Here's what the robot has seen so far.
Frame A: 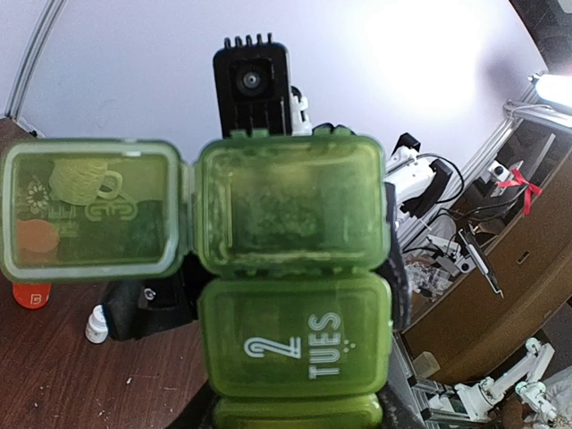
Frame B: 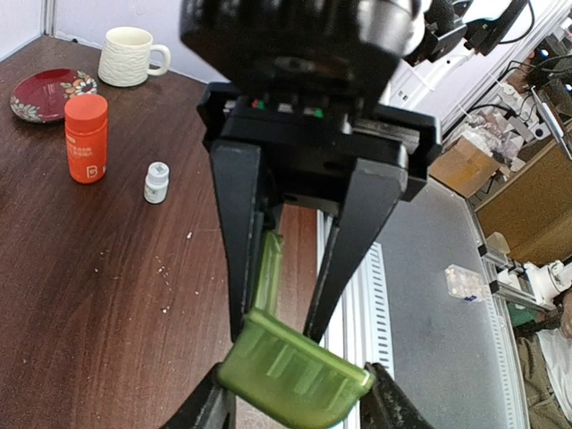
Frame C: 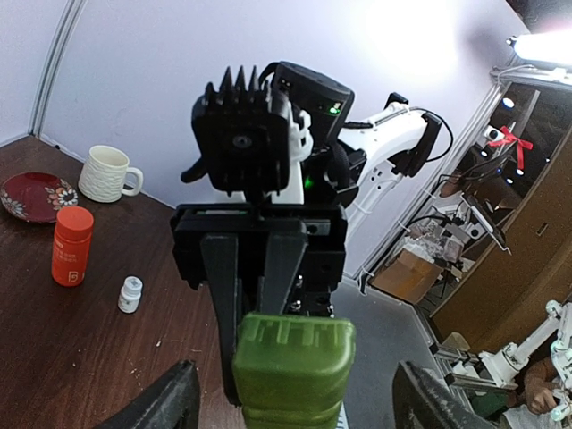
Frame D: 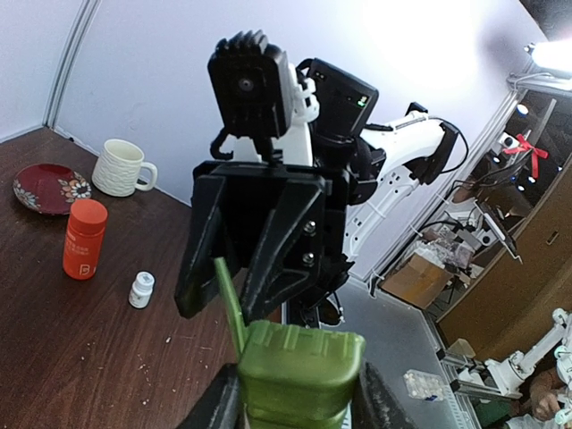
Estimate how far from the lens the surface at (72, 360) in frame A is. 265 millimeters
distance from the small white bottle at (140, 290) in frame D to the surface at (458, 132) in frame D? 522 millimeters
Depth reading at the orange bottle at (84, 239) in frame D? 317 millimeters
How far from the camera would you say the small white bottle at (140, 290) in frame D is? 365 millimeters
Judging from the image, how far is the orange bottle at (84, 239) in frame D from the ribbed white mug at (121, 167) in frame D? 238 millimeters
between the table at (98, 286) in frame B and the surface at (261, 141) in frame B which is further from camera The table at (98, 286) in frame B
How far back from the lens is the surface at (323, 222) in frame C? 170 millimeters
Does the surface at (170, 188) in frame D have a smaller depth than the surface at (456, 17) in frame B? No
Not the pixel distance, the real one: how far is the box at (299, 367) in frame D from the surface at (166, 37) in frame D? 722 millimeters
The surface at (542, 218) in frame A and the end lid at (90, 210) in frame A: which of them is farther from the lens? The surface at (542, 218) in frame A
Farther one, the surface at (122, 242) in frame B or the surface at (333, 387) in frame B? The surface at (122, 242) in frame B
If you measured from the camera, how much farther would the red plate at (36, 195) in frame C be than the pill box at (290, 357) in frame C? 326 millimeters
